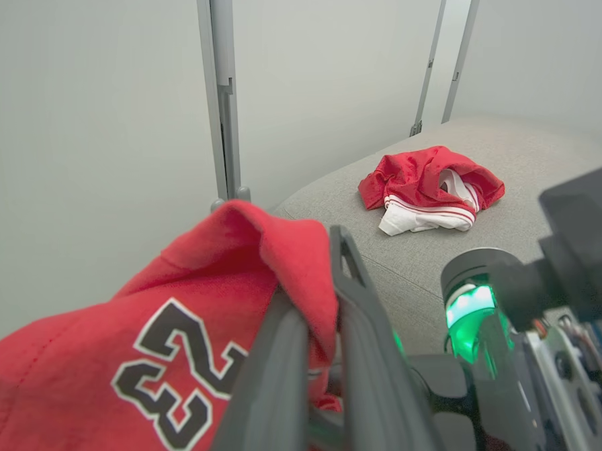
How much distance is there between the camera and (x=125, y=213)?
2.050 feet

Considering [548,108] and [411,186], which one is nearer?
[411,186]

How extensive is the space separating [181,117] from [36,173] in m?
0.244

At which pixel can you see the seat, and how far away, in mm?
[527, 157], 740 mm

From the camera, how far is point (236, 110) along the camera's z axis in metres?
0.727

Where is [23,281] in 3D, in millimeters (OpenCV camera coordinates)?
(-432, 87, 537)

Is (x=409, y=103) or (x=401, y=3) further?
(x=409, y=103)

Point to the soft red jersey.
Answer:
(70,358)

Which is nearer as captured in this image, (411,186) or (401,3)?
(411,186)

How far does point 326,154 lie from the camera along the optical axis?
1.060 m

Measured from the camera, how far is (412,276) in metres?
0.425

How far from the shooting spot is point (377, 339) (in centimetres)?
6.2

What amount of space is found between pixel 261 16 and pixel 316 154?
1.406ft

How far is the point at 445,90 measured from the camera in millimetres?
1406

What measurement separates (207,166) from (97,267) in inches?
11.10

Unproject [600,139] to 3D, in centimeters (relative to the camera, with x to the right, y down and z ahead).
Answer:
(101.4, -28.9, 98.4)

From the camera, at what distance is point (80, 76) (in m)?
0.486

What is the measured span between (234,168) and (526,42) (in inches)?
46.18

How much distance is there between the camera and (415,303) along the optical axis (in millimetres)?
413
